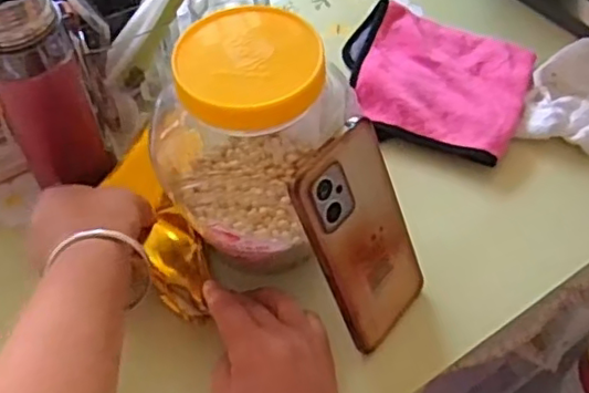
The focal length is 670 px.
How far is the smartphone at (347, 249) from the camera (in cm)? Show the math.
Opposite edges: (326, 145), (388, 333)
Real size across the line of sight ≈ 13.5 cm
Apparent size = √((388 - 326)² + (333 - 145)²) = 198 px
Distance = focal length · real size / apparent size = 670 · 13.5 / 198 = 45.7 cm
